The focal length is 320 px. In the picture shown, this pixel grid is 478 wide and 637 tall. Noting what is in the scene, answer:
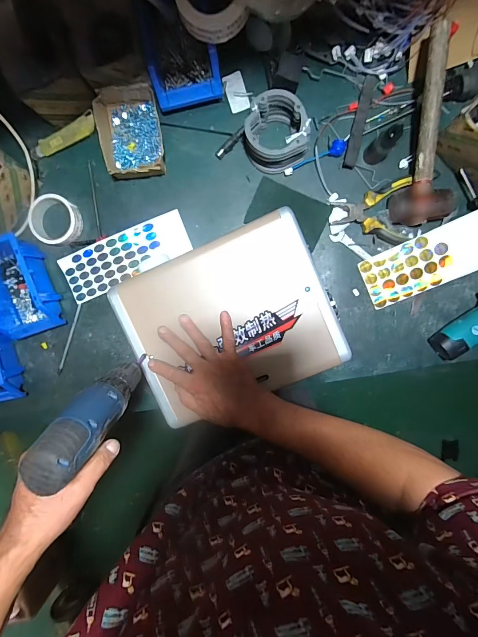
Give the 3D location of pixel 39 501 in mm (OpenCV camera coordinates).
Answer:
(-205, 189, 318)

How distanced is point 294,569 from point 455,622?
0.09 m

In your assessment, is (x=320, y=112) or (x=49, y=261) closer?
(x=320, y=112)

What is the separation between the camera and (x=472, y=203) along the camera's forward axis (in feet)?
1.87

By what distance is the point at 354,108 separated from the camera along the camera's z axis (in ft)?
1.91

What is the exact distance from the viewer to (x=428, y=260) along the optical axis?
0.58 meters

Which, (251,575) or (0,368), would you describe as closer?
(251,575)

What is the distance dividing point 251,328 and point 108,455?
25.9cm

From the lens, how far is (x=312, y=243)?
62.0 cm

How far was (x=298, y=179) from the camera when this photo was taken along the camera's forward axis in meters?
0.61

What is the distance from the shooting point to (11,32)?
523mm

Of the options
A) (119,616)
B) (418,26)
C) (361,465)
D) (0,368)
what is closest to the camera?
(119,616)

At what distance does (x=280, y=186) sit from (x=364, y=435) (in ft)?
1.45

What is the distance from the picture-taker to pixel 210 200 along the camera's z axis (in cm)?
61.9

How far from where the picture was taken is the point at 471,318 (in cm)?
57.4

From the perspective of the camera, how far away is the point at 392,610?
187 millimetres

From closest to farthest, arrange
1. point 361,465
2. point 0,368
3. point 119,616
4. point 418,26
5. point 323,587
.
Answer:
point 323,587 < point 119,616 < point 361,465 < point 418,26 < point 0,368

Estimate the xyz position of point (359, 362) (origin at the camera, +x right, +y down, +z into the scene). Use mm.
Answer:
(241, 91, 644)

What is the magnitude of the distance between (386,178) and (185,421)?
554 mm

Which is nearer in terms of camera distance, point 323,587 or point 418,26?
point 323,587

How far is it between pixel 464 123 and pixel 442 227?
157 mm

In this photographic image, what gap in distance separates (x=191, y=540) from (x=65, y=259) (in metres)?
0.57

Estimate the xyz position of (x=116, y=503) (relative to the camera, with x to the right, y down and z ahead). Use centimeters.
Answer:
(-58.6, 88.2, 148.0)
